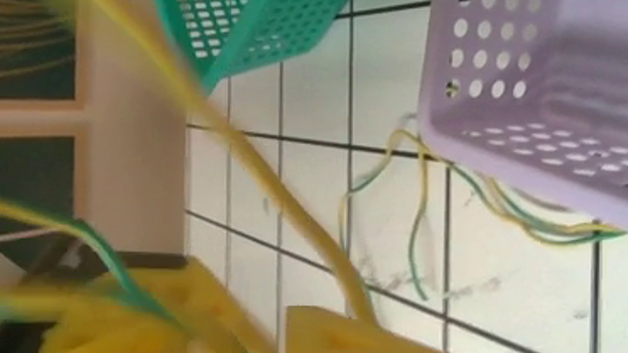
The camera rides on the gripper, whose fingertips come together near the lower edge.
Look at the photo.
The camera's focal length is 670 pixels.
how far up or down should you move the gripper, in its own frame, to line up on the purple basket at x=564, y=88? It's 7.6 cm down.
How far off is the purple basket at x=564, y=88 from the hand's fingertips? Close to 30.3 cm.
